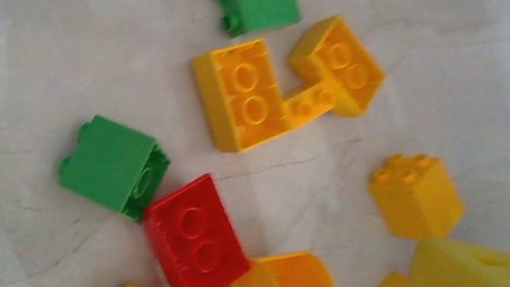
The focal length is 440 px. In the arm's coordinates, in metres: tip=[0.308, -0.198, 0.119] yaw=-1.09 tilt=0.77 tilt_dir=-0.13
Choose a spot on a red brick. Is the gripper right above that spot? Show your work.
Red brick: at (195, 238)
Spot straight below the gripper: (70, 217)
Error right in the picture: about 0.048 m
Error up in the picture: about -0.009 m
Picture right, in the arm's axes = (cos(yaw), sin(yaw)) = (cos(-1.09), sin(-1.09)) = (0.462, -0.887)
Picture up, in the arm's axes = (-sin(yaw), cos(yaw)) = (0.887, 0.462)
Move = error right * picture right + error up * picture up = 0.048 * (0.462, -0.887) + (-0.009) * (0.887, 0.462) = (0.014, -0.047) m
New position = tip + move = (0.308, -0.198) + (0.014, -0.047) = (0.322, -0.245) m
Distance to move = sqrt(0.014^2 + (-0.047)^2) = 0.049 m
Lined up (within 0.02 m)? 0.049 >= 0.02, so no
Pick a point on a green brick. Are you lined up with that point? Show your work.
Green brick: at (114, 164)
Spot straight below the gripper: (70, 217)
Error right in the picture: about 0.010 m
Error up in the picture: about 0.022 m
Picture right, in the arm's axes = (cos(yaw), sin(yaw)) = (cos(-1.09), sin(-1.09)) = (0.462, -0.887)
Picture up, in the arm's axes = (-sin(yaw), cos(yaw)) = (0.887, 0.462)
Move = error right * picture right + error up * picture up = 0.010 * (0.462, -0.887) + 0.022 * (0.887, 0.462) = (0.024, 0.001) m
New position = tip + move = (0.308, -0.198) + (0.024, 0.001) = (0.332, -0.197) m
Distance to move = sqrt(0.024^2 + 0.001^2) = 0.024 m
Lined up (within 0.02 m)? 0.024 >= 0.02, so no
